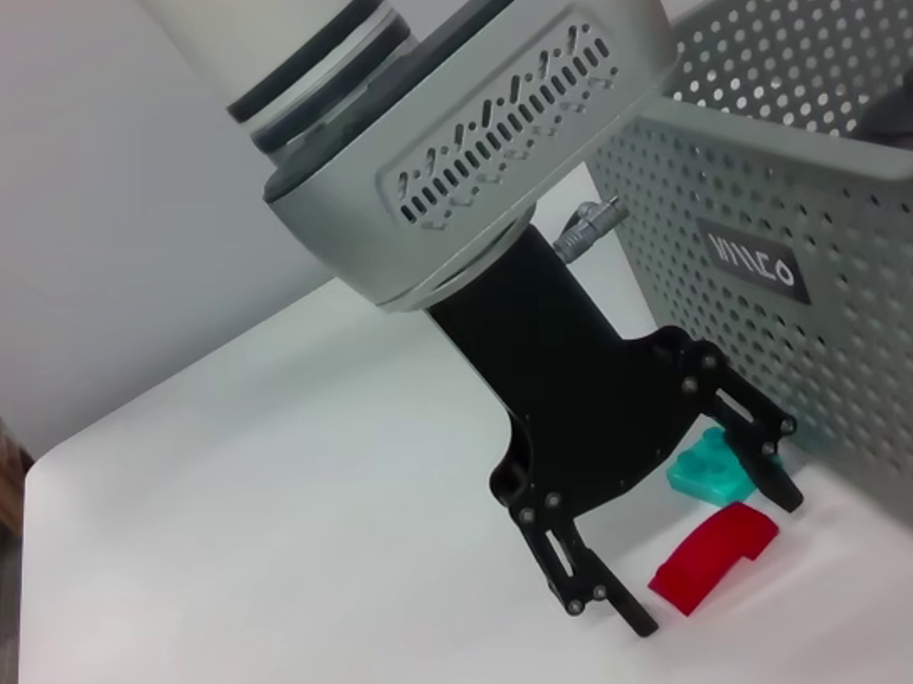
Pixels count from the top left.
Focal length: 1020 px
the red arched plastic block at pixel <737, 531> estimated length:
4.6 centimetres
depth reading for the red arched plastic block at pixel <737, 531>:
36.5 centimetres
direct distance the teal block at pixel <707, 473>–the red arched plastic block at pixel <737, 531>:
3.7 centimetres
